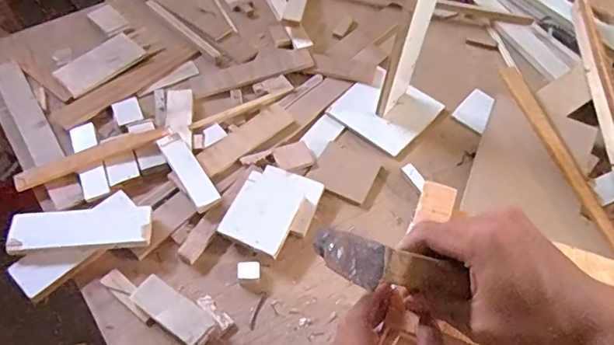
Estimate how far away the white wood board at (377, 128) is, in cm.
89.5
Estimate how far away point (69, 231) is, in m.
0.70
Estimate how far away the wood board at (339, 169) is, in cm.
82.1
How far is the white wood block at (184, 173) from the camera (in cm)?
78.0
